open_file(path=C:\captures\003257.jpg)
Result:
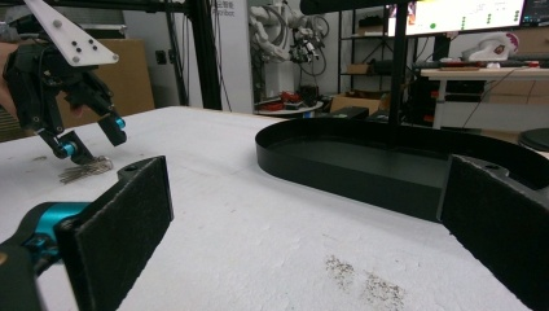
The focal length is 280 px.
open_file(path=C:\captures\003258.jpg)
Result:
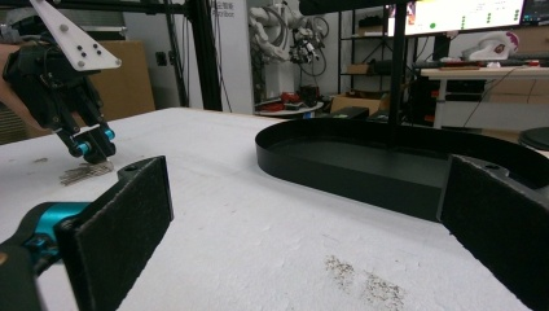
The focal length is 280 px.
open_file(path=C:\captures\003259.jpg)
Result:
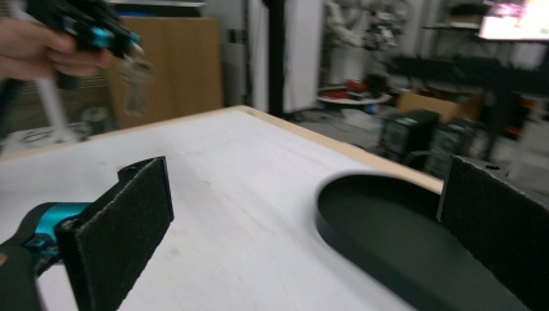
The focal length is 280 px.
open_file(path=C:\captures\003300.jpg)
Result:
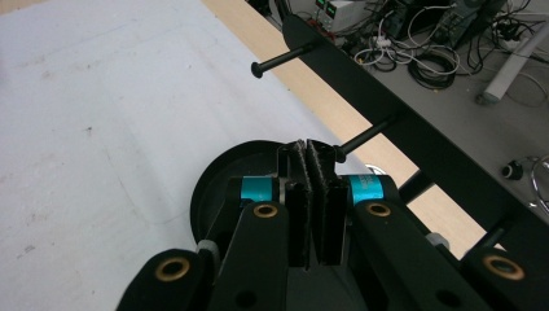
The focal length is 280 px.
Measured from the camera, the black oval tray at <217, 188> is 32 cm away.
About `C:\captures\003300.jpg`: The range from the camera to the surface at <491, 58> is 149 cm.
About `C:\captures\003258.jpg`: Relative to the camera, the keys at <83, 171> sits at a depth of 36 cm.
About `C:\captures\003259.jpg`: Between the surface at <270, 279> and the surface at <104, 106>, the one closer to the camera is the surface at <270, 279>.
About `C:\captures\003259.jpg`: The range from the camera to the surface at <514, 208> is 7 cm.
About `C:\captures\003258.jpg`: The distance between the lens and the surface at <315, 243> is 21 cm.
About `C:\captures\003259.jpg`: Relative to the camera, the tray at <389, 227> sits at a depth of 34 cm.
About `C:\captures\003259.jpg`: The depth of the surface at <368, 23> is 285 cm.
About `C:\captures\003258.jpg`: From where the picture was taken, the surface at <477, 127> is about 161 cm away.
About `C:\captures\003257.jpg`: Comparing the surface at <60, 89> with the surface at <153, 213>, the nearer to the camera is the surface at <153, 213>.
